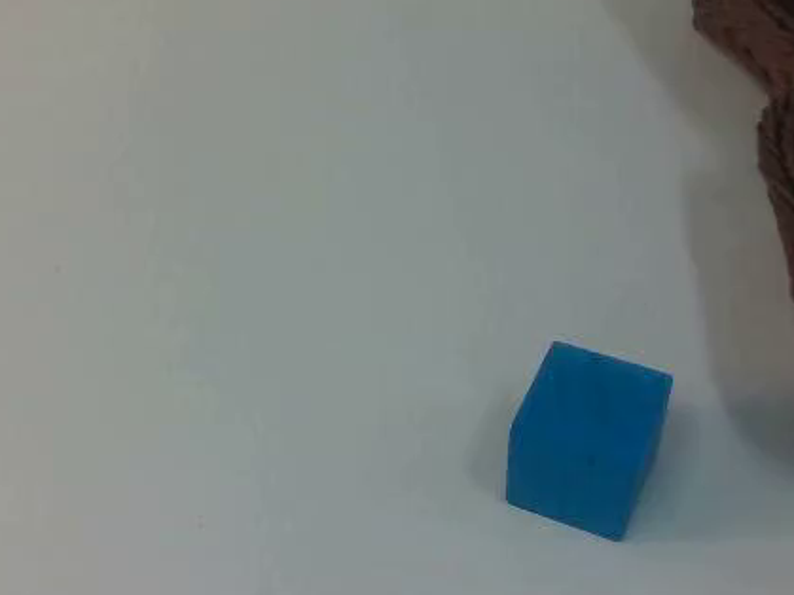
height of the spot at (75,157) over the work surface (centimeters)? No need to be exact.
0 centimetres
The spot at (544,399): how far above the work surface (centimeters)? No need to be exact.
5 centimetres
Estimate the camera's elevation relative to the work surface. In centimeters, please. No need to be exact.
40 centimetres
